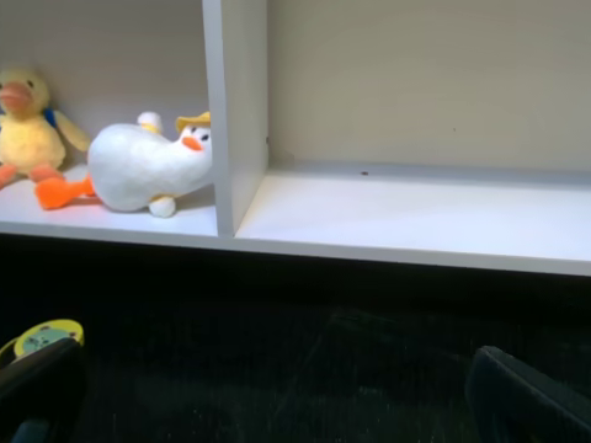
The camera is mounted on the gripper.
If a perception system reported the yellow duck plush at (26, 128)'s side relative to the gripper in the camera view without error, which side would it report, right or left?
Answer: left
Which sideways direction, right or left, would not bring the gripper nearer to the yellow duck plush at (26, 128) as the camera sees it?
Answer: right
